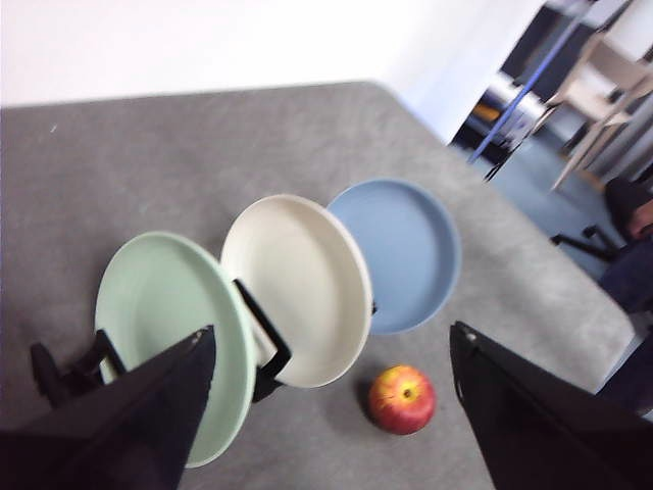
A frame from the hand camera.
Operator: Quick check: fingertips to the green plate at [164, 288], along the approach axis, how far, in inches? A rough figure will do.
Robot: 11
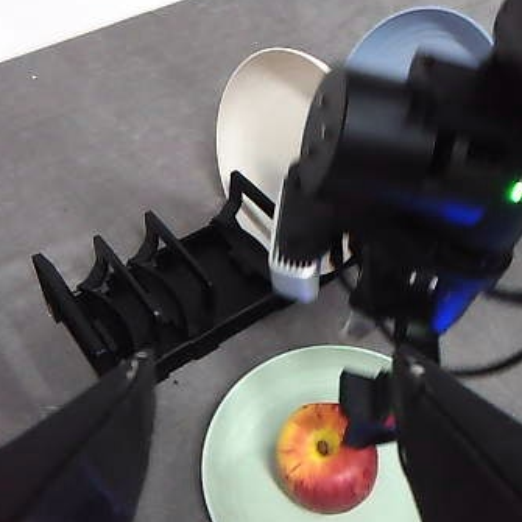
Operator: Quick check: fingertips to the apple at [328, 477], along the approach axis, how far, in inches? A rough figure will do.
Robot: 11
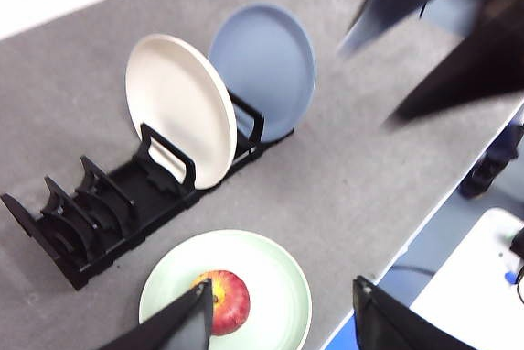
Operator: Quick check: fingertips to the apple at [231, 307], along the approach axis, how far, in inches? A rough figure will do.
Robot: 11
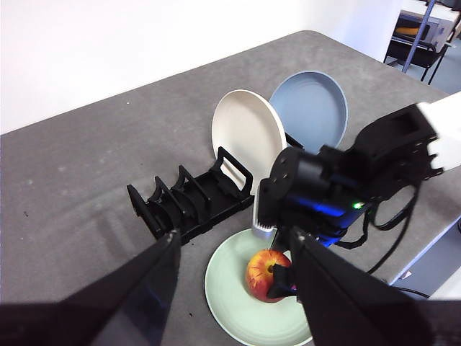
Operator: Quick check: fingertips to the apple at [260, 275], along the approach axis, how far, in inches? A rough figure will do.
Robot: 11
